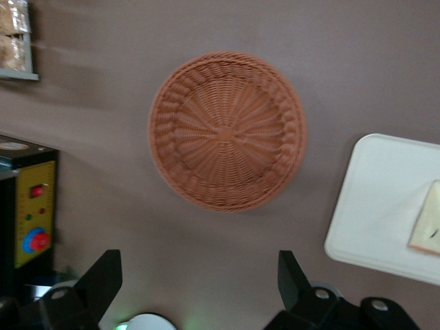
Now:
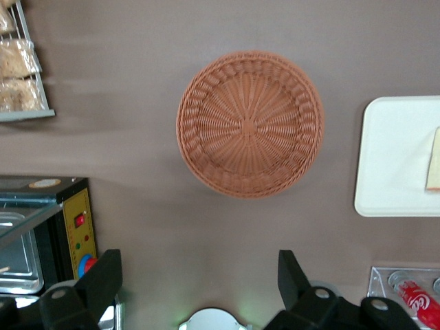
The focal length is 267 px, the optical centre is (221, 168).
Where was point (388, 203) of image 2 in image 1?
[362, 251]
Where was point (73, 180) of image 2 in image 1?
[40, 149]
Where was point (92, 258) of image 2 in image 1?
[44, 233]
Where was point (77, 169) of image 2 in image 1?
[49, 139]
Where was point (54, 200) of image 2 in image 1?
[9, 165]
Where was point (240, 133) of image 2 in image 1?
[217, 139]
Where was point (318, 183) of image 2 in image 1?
[291, 211]
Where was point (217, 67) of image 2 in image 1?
[202, 64]
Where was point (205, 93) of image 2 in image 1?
[187, 89]
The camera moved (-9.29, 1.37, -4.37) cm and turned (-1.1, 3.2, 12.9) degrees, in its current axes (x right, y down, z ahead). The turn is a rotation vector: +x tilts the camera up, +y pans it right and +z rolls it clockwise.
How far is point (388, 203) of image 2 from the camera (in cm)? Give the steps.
Same point in image 1: (362, 251)
Lens distortion: small
Without the rotation = (362, 251) rotated by (1.1, -3.2, -12.9) degrees = (357, 212)
Parallax in x = 357 − 388 = -31 px
Pixels from centre = 357 − 221 = 136 px
Depth = (focal length × move right − pixels from centre × move ahead) / parallax = (267 × (-9.29) − 136 × (-4.37)) / (-31) = (-2480.43 − (-594.32)) / (-31) = -1886.11 / (-31) = 60.8 cm
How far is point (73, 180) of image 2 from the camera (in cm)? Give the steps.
Same point in image 1: (40, 149)
Lens distortion: small
Without the rotation = (40, 149) rotated by (1.1, -3.2, -12.9) degrees = (17, 187)
Parallax in x = 17 − 73 = -56 px
Pixels from centre = 17 − 221 = -204 px
Depth = (focal length × move right − pixels from centre × move ahead) / parallax = (267 × (-9.29) − (-204) × (-4.37)) / (-56) = (-2480.43 − 891.48) / (-56) = -3371.91 / (-56) = 60.2 cm
